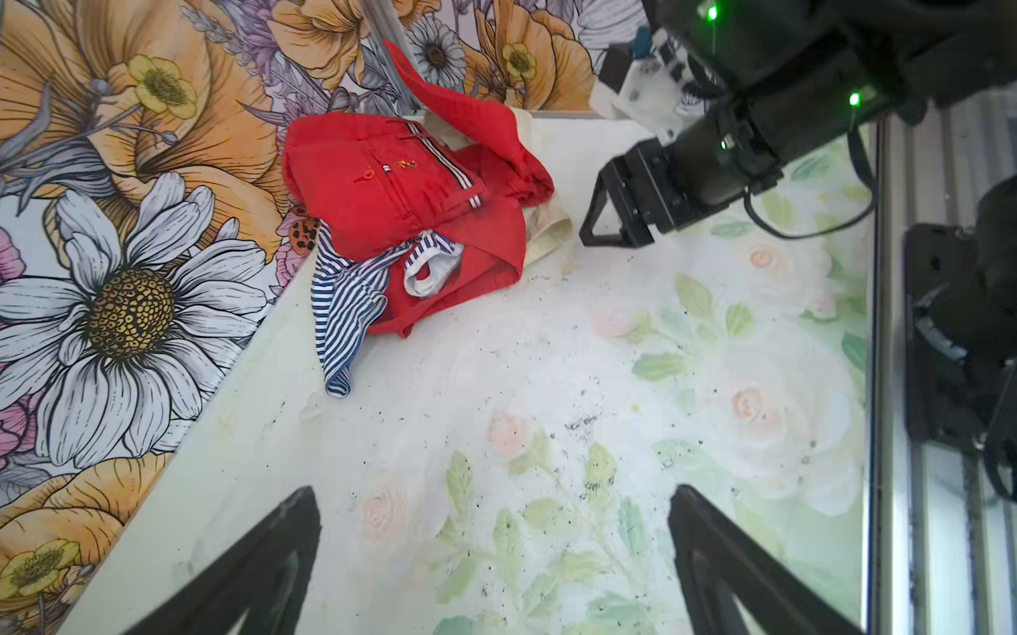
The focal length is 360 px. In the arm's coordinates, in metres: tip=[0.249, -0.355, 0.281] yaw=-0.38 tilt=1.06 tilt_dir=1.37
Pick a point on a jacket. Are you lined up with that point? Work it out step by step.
Jacket: pixel (385, 187)
Spot straight below the gripper: (584, 536)
Gap right in the image ≈ -0.169 m
Gap up in the image ≈ 0.323 m
Image right, in the arm's axes = (cos(yaw), sin(yaw)) = (cos(-0.38), sin(-0.38)) = (0.929, -0.371)
Image up, in the arm's axes = (-sin(yaw), cos(yaw)) = (0.371, 0.929)
Move = gap right × image right + gap up × image up = -0.169 × (0.929, -0.371) + 0.323 × (0.371, 0.929) = (-0.037, 0.363) m
Target = tip + move = (0.249, -0.355) + (-0.037, 0.363) = (0.212, 0.008) m
Length of the move = √((-0.037)² + 0.363²) = 0.365 m
Lined up (within 0.02 m)? 0.365 ≥ 0.02, so no
